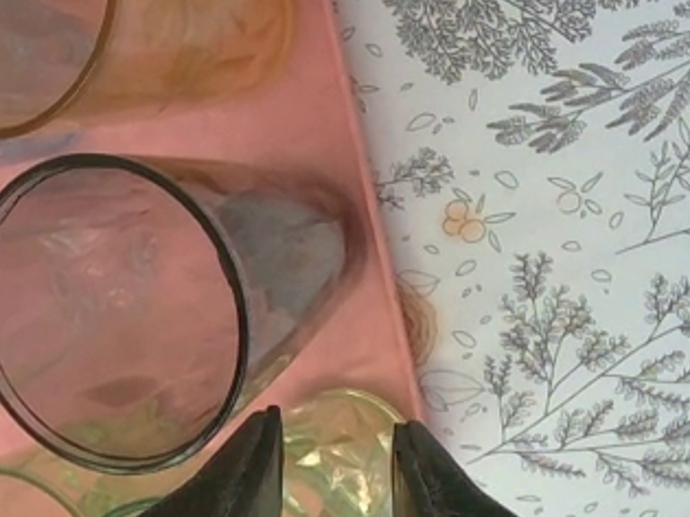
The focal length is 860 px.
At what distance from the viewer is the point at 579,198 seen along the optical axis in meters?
0.314

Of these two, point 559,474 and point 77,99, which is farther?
point 559,474

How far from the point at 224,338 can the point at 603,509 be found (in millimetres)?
182

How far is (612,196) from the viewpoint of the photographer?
31.0 cm

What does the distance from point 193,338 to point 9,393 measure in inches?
2.04

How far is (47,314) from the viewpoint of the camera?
0.238 m

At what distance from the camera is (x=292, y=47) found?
33.4 cm

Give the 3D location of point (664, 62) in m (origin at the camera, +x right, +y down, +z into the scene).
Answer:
(0.109, -0.066, 0.298)

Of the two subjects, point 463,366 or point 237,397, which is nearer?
point 237,397

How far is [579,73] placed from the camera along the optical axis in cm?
30.7

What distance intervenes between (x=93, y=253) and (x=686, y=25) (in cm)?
20.7

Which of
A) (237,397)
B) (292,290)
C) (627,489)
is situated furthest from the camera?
(627,489)

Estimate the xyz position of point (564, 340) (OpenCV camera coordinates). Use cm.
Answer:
(8.2, 3.1, 32.3)

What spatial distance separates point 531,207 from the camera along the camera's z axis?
1.049 ft

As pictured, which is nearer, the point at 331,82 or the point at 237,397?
the point at 237,397

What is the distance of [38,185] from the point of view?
0.219 meters

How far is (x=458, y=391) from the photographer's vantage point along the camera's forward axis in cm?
33.9

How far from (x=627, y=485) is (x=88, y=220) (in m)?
0.221

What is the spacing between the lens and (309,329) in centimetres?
27.8

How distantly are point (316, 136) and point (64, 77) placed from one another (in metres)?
0.133

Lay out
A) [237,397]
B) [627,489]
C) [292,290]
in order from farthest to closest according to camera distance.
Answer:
[627,489] → [292,290] → [237,397]

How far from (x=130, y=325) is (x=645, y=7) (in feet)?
0.656

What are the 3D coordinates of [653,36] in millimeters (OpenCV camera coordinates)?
(105, -75, 298)
